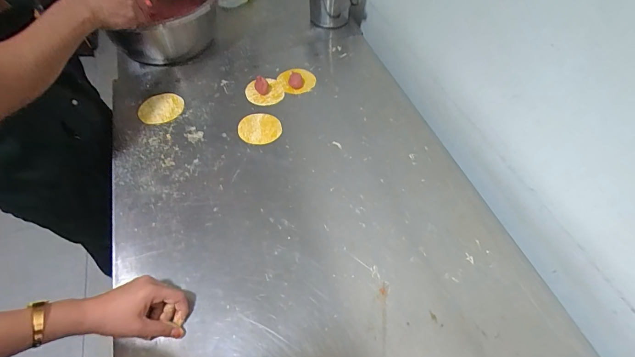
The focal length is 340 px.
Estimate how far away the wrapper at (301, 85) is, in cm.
76.6
